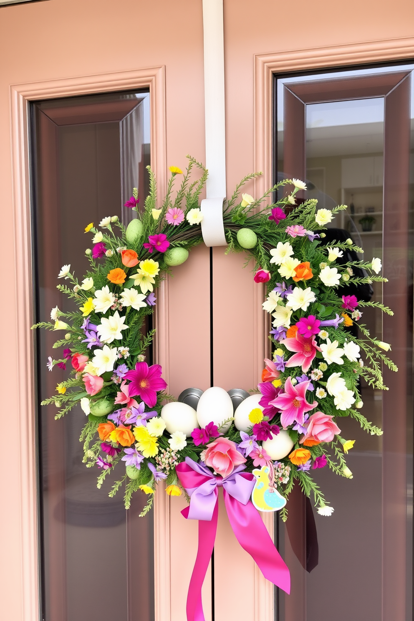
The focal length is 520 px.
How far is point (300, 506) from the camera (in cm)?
99.0
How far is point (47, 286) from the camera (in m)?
1.094
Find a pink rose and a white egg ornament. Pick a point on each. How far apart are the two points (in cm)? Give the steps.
Pink rose: at (319, 429), depth ≈ 80.9 cm
White egg ornament: at (215, 408), depth ≈ 86.7 cm
Offset across the image ≈ 16.3 cm
Depth offset = 86.7 - 80.9 = 5.8 cm
Distance = sqrt(offset across the image^2 + depth offset^2) = sqrt(16.3^2 + 5.8^2) = 17.3 cm
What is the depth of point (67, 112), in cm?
106.6
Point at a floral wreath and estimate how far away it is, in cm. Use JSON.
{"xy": [285, 386], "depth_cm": 82.7}
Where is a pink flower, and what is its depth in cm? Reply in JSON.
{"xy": [294, 403], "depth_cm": 82.5}
